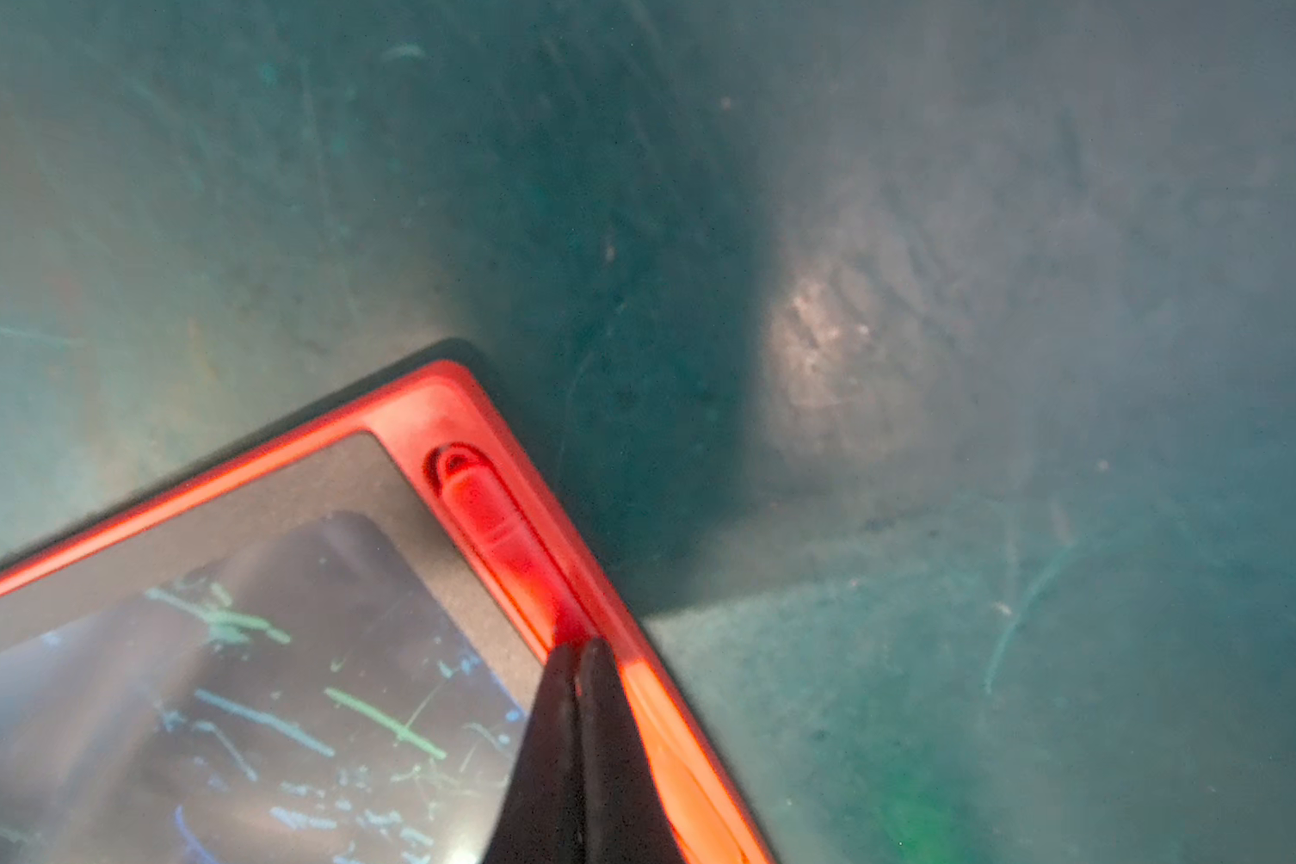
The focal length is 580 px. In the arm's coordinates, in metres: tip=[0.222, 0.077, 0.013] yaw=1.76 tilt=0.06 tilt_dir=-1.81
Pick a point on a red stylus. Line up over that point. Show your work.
Red stylus: pixel (498, 532)
Going straight down, the gripper lands at: (573, 649)
Gap right in the picture ≈ -0.011 m
Gap up in the picture ≈ 0.026 m
Picture right, in the arm's axes = (cos(yaw), sin(yaw)) = (cos(1.76), sin(1.76)) = (-0.188, 0.982)
Picture up, in the arm's axes = (-sin(yaw), cos(yaw)) = (-0.982, -0.188)
Move = gap right × picture right + gap up × picture up = -0.011 × (-0.188, 0.982) + 0.026 × (-0.982, -0.188) = (-0.023, -0.016) m
Goal = tip + move = (0.222, 0.077) + (-0.023, -0.016) = (0.199, 0.061) m
Distance to move = √((-0.023)² + (-0.016)²) = 0.028 m
Lined up before the move (within 0.02 m)? 0.028 ≥ 0.02, so no
